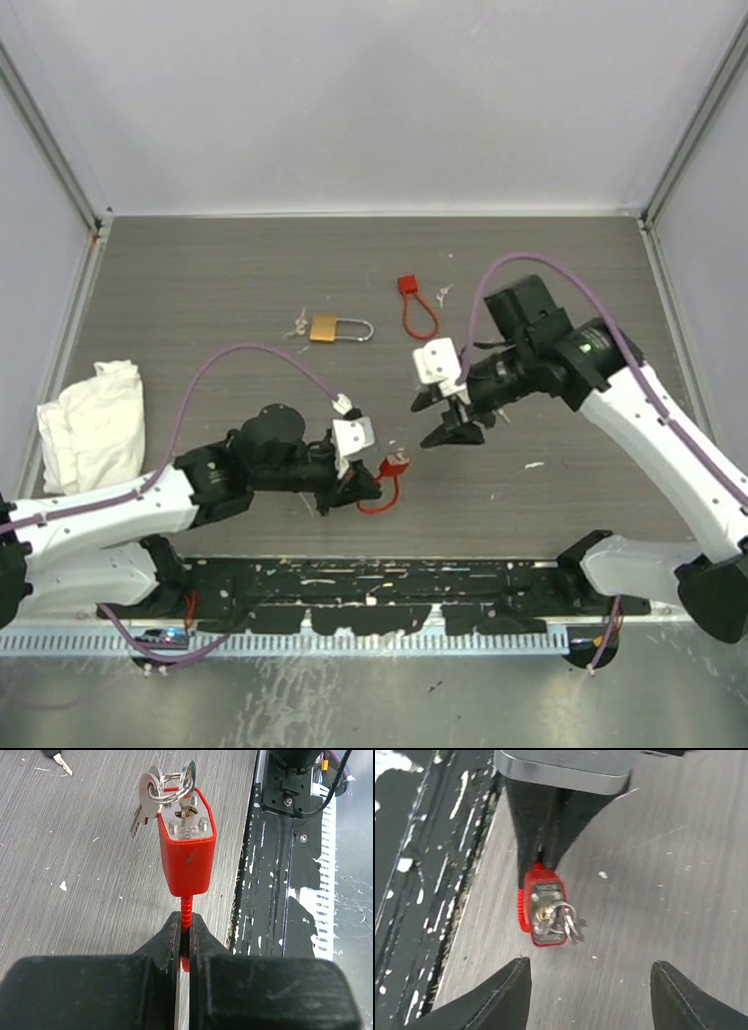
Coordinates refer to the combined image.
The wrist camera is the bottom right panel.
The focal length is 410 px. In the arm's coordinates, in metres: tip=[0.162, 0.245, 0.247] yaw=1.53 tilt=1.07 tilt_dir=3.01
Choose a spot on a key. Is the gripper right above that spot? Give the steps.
Key: pixel (569, 920)
Going straight down, the gripper lands at: (553, 985)
Error right in the image: about -0.003 m
Error up in the image: about 0.026 m
Image right, in the arm's axes = (cos(yaw), sin(yaw)) = (cos(1.53), sin(1.53)) = (0.041, 0.999)
Image up, in the arm's axes = (-sin(yaw), cos(yaw)) = (-0.999, 0.041)
Move = error right * image right + error up * image up = -0.003 * (0.041, 0.999) + 0.026 * (-0.999, 0.041) = (-0.026, -0.002) m
Goal = tip + move = (0.162, 0.245) + (-0.026, -0.002) = (0.136, 0.243) m
Distance to move = sqrt((-0.026)^2 + (-0.002)^2) = 0.026 m
Lined up (within 0.02 m)? 0.026 >= 0.02, so no
